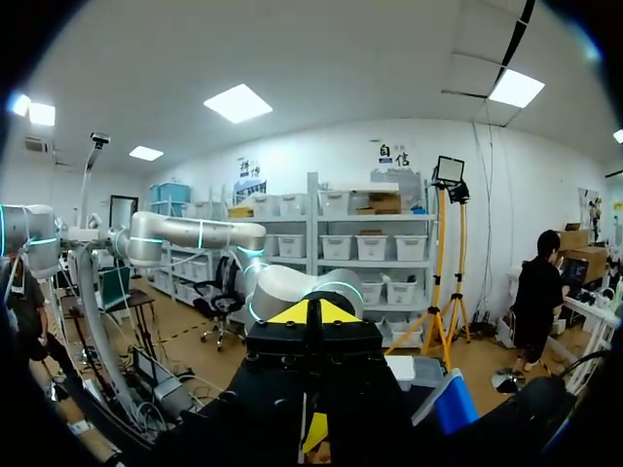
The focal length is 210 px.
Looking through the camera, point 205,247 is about 0.63 m away.
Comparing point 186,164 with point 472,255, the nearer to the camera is point 472,255.
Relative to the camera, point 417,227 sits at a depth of 2.04 m.
